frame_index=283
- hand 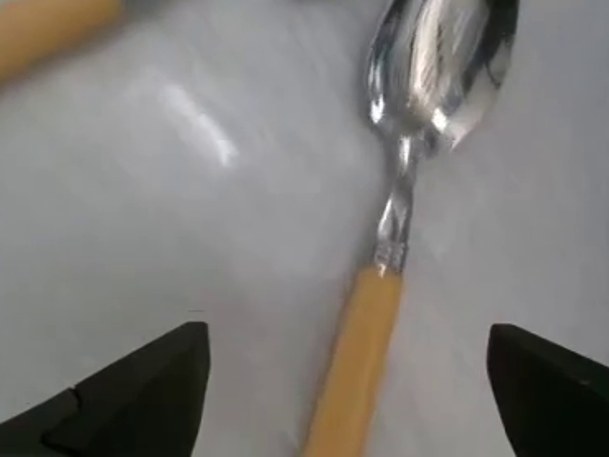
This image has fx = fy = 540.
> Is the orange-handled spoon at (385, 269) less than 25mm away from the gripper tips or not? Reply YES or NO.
NO
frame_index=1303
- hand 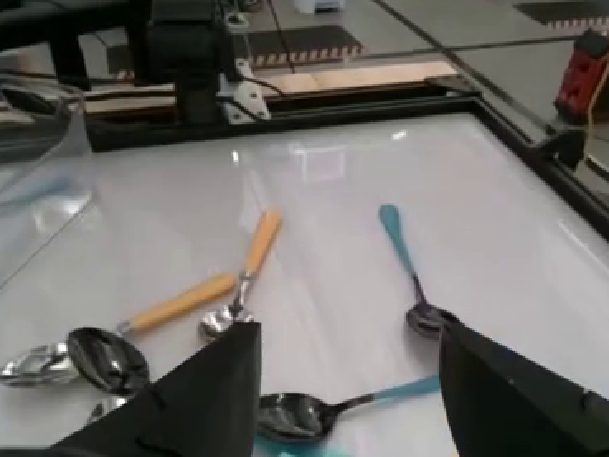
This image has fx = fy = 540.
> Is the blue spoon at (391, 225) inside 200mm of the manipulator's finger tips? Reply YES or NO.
NO
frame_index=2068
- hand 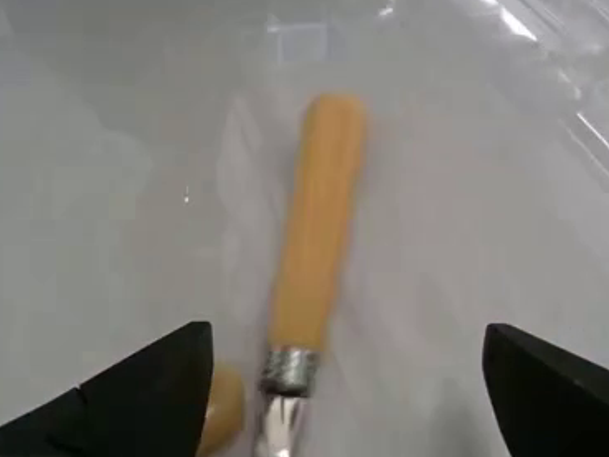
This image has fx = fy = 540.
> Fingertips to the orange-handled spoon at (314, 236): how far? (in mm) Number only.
34
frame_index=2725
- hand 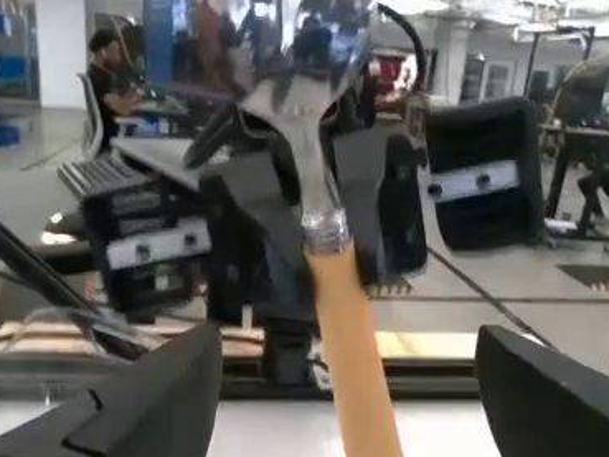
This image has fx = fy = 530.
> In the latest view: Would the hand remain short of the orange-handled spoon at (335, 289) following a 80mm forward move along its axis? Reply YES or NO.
NO
